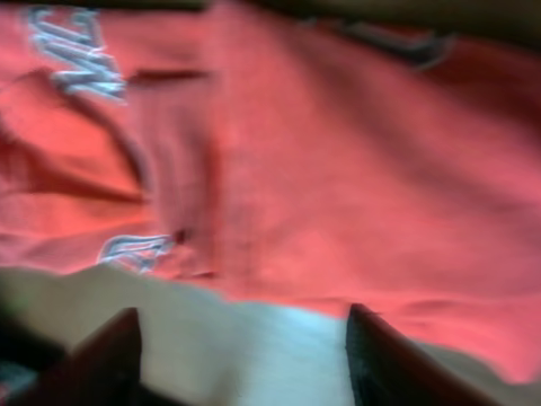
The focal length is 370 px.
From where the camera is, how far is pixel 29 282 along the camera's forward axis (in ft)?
1.04

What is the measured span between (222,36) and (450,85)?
0.323 feet

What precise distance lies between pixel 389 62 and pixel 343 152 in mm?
42

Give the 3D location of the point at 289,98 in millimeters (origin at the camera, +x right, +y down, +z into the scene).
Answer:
(8, -47, 165)

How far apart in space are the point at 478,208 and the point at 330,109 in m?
0.08

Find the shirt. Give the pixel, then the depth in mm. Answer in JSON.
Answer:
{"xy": [357, 158], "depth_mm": 168}

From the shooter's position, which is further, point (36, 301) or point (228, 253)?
point (36, 301)

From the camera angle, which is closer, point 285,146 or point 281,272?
point 285,146

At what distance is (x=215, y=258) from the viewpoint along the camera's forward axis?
0.21 m

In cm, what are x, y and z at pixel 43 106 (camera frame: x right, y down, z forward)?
(-13.9, -5.9, 21.1)

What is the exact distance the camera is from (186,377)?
30.7 cm

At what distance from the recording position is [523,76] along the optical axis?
0.519 ft

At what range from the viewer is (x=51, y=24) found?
181 mm

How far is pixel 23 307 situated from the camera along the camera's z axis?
0.33m

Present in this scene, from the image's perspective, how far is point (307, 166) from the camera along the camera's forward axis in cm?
17.5

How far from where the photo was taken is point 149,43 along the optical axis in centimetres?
17.7

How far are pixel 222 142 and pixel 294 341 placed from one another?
0.16 metres

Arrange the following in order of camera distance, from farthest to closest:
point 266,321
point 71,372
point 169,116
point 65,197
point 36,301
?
point 36,301 → point 266,321 → point 65,197 → point 169,116 → point 71,372
